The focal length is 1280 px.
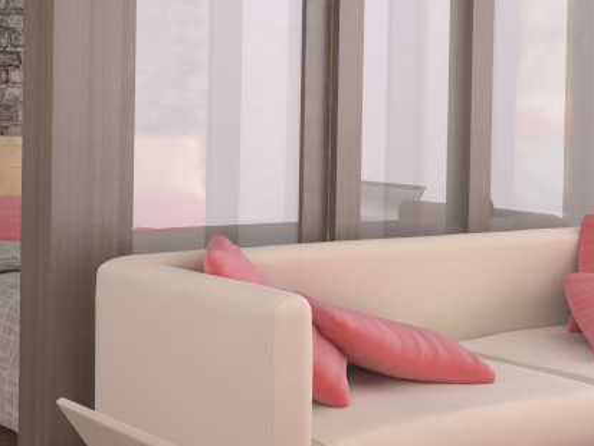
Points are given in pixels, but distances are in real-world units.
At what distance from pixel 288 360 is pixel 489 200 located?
74.1 inches

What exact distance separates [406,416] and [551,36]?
6.74 feet

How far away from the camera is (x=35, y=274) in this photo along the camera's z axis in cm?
359

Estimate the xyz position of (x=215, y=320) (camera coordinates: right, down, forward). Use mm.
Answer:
(-183, 217, 2920)

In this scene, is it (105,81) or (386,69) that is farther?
(386,69)

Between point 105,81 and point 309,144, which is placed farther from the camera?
point 309,144

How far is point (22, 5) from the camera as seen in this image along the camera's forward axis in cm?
639

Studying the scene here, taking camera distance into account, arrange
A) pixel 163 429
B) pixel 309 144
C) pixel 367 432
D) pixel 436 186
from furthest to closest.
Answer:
pixel 436 186 → pixel 309 144 → pixel 163 429 → pixel 367 432

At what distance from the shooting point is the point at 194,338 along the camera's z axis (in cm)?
300

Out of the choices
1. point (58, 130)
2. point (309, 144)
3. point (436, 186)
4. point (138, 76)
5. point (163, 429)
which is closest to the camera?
point (163, 429)

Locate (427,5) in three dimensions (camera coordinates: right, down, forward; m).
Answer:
(0.44, -0.74, 4.28)

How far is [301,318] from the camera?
8.95 ft

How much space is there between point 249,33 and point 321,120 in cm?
38

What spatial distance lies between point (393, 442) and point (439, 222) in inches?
62.9

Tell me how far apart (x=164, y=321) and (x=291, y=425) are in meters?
0.52

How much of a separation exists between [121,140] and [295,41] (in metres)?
0.69

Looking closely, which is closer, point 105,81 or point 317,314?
point 317,314

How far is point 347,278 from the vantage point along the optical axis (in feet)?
12.4

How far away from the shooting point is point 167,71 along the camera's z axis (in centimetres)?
379

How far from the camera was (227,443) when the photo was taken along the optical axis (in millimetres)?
2894

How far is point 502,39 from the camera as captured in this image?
14.5ft

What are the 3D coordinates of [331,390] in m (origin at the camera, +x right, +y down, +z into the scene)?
(0.08, 0.40, 3.07)

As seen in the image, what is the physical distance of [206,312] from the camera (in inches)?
116
